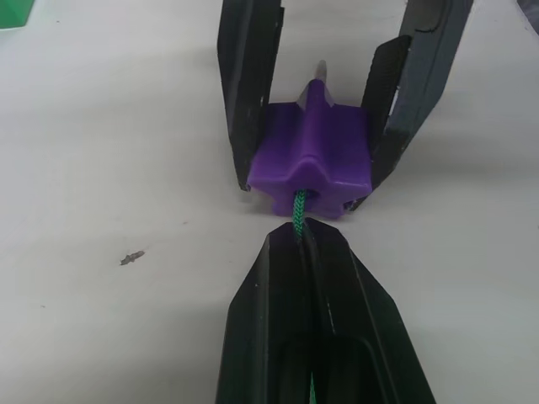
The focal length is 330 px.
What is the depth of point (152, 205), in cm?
11.8
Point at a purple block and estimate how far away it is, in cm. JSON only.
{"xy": [309, 159], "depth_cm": 8.2}
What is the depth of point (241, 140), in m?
0.094
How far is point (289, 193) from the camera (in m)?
0.094
